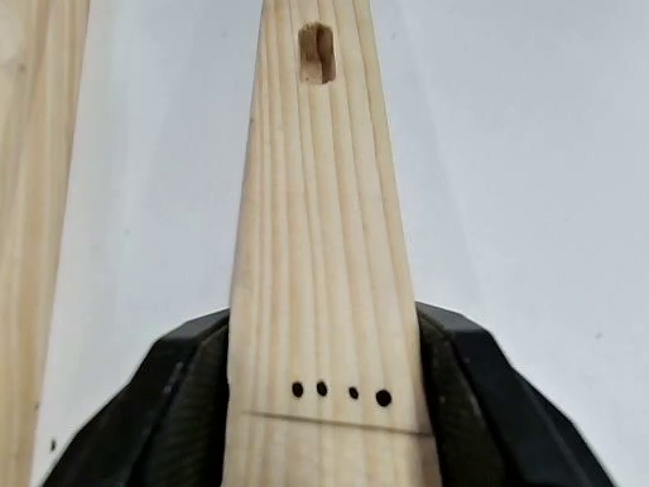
Operator: Let me know the depth of the surface at (158, 355).
Robot: about 0.069 m
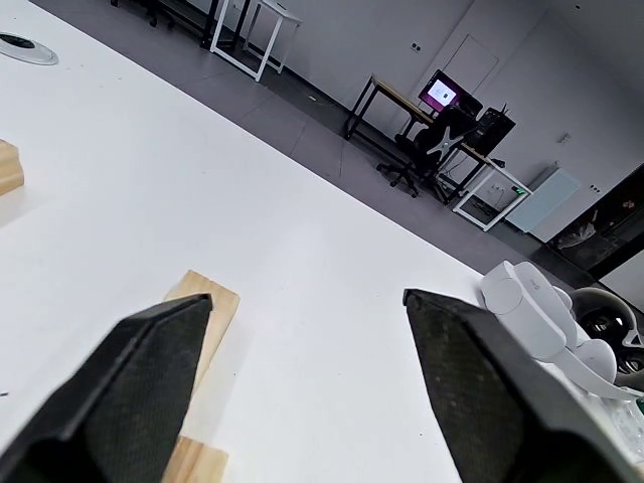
Operator: Let me know the depth of the surface at (140, 75).
Robot: about 0.349 m
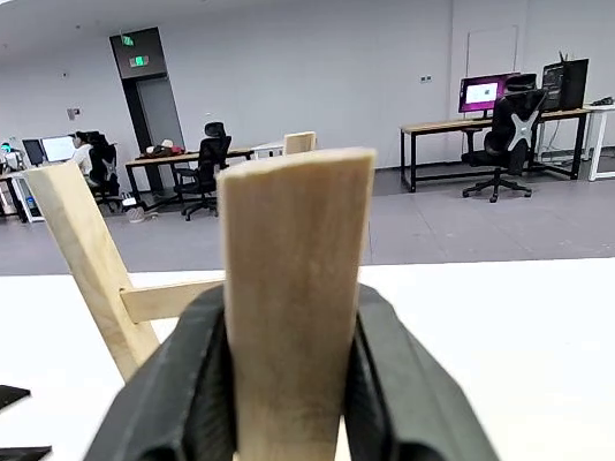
Operator: Let me know the depth of the surface at (266, 403).
Robot: about 0.070 m
